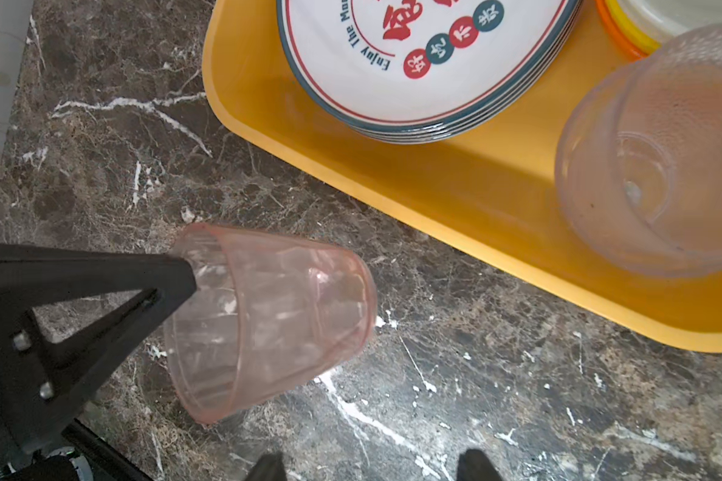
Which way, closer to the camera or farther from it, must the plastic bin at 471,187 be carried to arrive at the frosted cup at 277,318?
closer

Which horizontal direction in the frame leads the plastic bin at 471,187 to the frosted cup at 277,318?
left

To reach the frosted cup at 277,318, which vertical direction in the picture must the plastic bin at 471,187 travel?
down

